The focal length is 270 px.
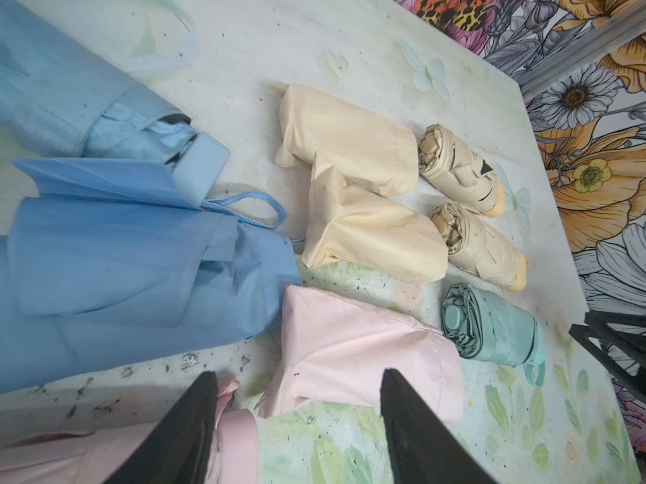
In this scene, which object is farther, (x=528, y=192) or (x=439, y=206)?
(x=528, y=192)

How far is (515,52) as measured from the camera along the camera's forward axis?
611 mm

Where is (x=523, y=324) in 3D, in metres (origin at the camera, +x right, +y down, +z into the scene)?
(0.219, 0.084, 0.319)

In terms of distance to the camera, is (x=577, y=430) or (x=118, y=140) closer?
(x=118, y=140)

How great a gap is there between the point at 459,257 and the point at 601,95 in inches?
23.63

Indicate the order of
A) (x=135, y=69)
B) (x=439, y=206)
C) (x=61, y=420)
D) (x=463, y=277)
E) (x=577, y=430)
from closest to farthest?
(x=61, y=420) < (x=135, y=69) < (x=439, y=206) < (x=463, y=277) < (x=577, y=430)

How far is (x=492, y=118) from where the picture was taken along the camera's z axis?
0.515 m

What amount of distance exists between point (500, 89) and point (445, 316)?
506 mm

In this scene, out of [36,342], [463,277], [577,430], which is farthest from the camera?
[577,430]

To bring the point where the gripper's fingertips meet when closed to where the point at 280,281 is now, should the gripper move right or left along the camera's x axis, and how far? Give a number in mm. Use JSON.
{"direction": "left", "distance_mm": 22}

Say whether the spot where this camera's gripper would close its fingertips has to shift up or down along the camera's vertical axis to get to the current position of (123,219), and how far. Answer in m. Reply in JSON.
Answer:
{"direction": "up", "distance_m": 0.059}

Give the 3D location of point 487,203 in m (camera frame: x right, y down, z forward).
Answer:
(0.212, -0.047, 0.371)

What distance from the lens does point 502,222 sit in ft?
1.432

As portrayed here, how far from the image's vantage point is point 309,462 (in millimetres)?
197

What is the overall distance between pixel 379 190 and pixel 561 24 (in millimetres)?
608

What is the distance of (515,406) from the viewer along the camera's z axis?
13.55 inches

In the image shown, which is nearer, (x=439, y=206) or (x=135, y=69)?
(x=135, y=69)

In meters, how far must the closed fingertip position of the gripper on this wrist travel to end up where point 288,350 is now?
0.072

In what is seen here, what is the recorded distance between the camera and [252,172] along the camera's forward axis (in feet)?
0.740

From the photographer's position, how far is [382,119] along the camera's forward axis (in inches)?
11.62

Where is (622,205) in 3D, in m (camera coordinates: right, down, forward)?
(0.571, -0.067, 0.566)

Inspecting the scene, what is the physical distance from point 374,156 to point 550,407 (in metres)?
0.390

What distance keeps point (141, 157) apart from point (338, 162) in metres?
0.156

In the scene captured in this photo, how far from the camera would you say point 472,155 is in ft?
1.110

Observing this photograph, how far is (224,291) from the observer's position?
0.475 ft

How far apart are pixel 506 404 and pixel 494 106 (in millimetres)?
476

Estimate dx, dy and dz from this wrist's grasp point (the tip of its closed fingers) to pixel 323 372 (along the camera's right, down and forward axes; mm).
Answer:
(7, 30, 80)
